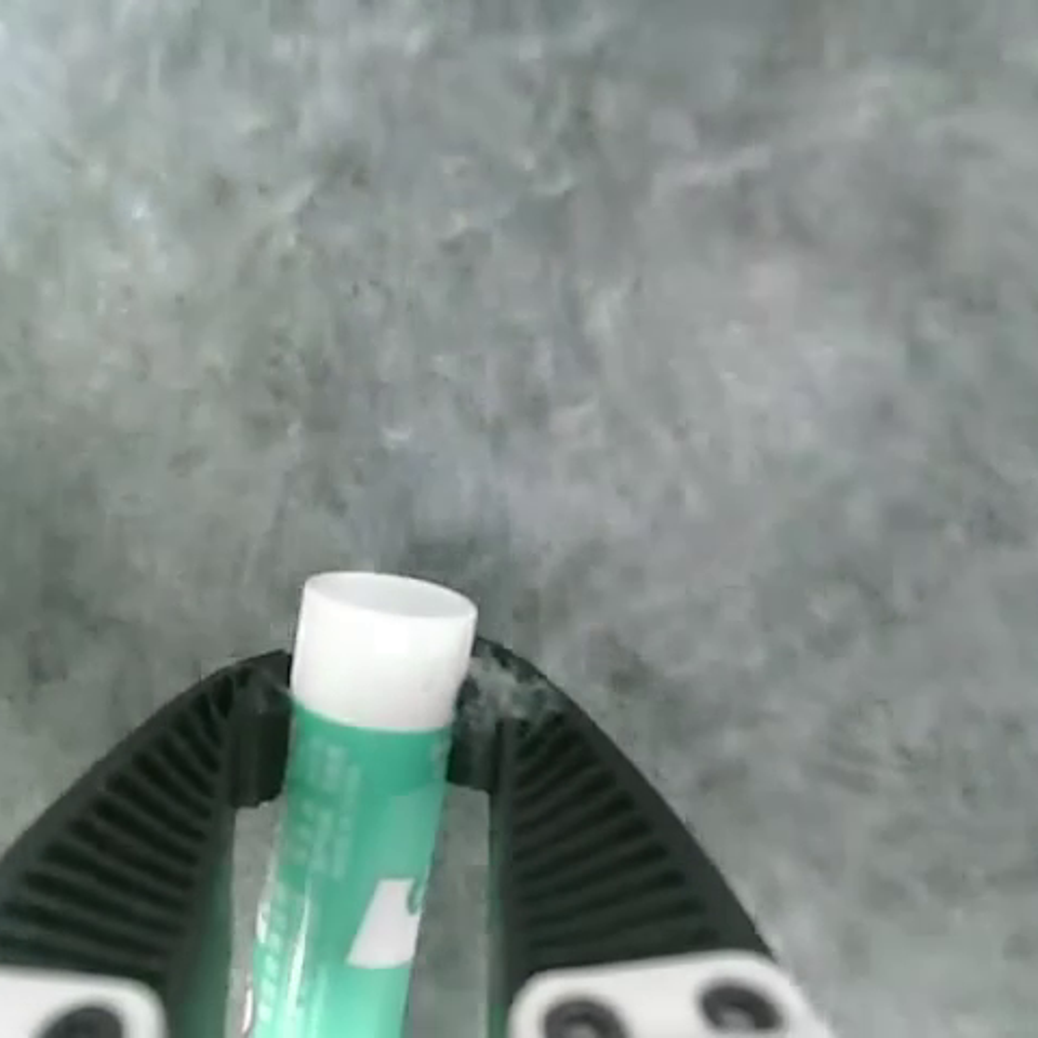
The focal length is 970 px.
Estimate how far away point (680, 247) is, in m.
0.119
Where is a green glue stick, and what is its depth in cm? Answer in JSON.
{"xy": [381, 647], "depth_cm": 10.7}
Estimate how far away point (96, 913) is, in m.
0.085
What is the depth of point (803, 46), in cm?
11.4
